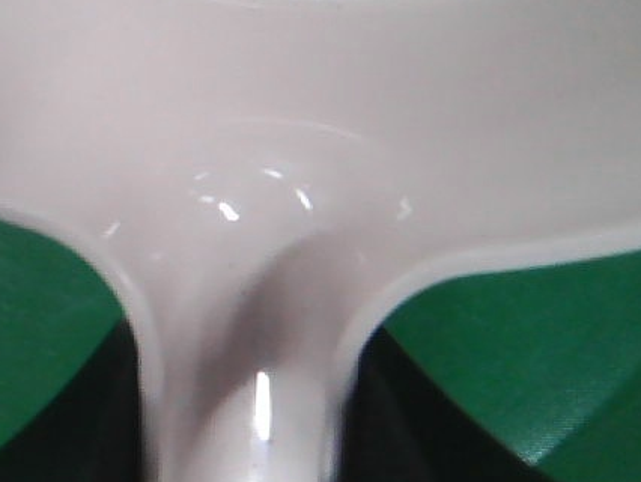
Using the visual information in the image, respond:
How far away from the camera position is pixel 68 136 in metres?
0.109

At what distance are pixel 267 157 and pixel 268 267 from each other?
0.019 m

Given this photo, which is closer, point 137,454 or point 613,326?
point 137,454

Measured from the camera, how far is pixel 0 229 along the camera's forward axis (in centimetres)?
16.4

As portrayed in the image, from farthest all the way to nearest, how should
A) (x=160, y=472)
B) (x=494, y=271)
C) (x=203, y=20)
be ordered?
(x=494, y=271) > (x=203, y=20) > (x=160, y=472)

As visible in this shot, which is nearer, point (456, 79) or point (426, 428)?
point (426, 428)

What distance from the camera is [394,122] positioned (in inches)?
4.53

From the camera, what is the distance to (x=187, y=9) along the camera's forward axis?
13.0 cm

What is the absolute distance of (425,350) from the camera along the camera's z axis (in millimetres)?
191

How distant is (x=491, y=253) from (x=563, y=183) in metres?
0.032

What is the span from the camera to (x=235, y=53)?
0.118 m

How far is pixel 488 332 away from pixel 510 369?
1.3 cm

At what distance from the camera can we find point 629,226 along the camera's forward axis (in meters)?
0.148

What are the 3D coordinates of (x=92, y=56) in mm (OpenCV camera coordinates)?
(-36, -29, 113)

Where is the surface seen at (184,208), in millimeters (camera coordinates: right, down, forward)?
(-21, -5, 110)

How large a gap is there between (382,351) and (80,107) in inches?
2.27

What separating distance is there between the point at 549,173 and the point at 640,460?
0.411ft

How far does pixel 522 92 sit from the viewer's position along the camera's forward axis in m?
0.116

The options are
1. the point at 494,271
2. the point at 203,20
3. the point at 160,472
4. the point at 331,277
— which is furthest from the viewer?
the point at 494,271

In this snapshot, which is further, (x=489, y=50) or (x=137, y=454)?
(x=489, y=50)

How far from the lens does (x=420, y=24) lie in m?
0.119

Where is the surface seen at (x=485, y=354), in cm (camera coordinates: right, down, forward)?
(4.0, 2.8, 19.1)
